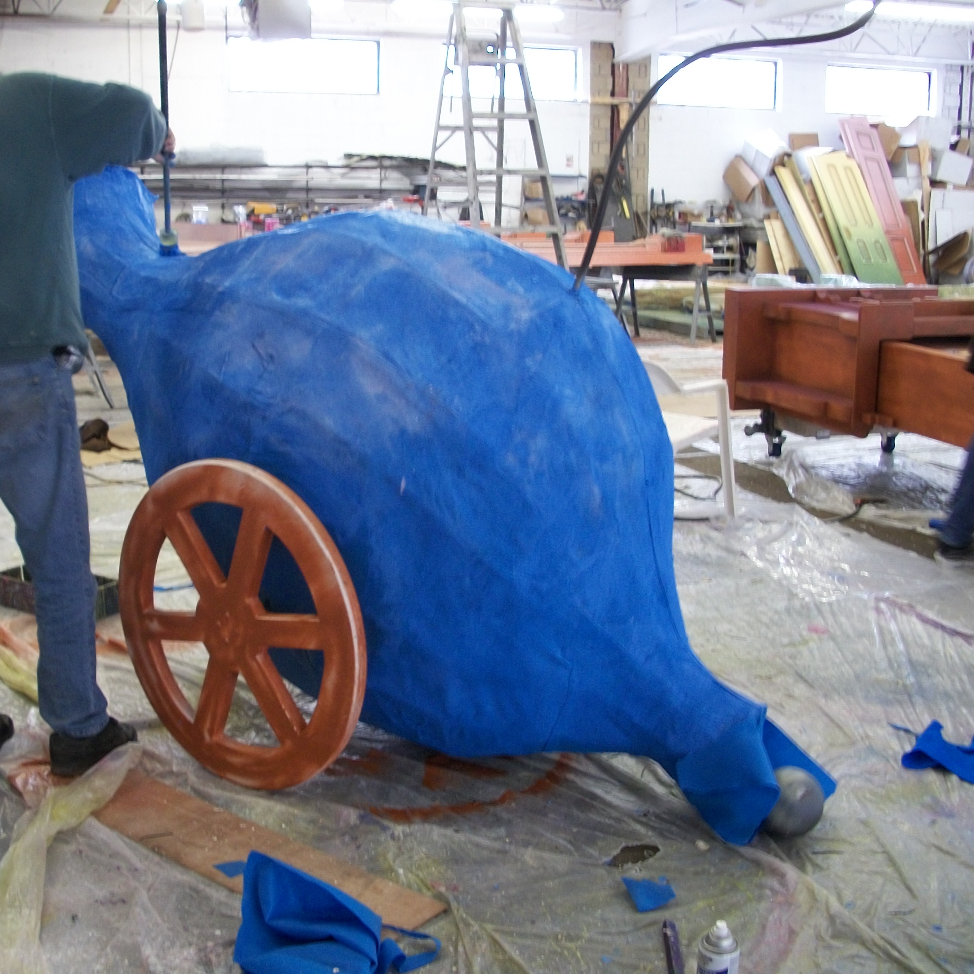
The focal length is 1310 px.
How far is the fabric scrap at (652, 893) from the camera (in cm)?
257.3
